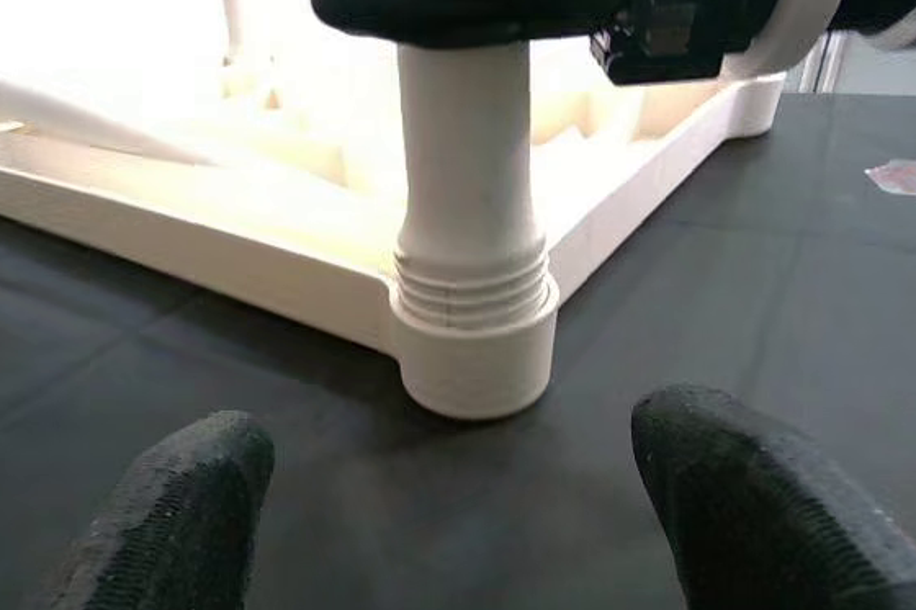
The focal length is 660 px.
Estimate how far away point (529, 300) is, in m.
0.186
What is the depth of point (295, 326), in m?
0.258
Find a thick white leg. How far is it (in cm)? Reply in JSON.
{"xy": [475, 296], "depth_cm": 18.0}
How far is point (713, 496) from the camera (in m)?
0.078
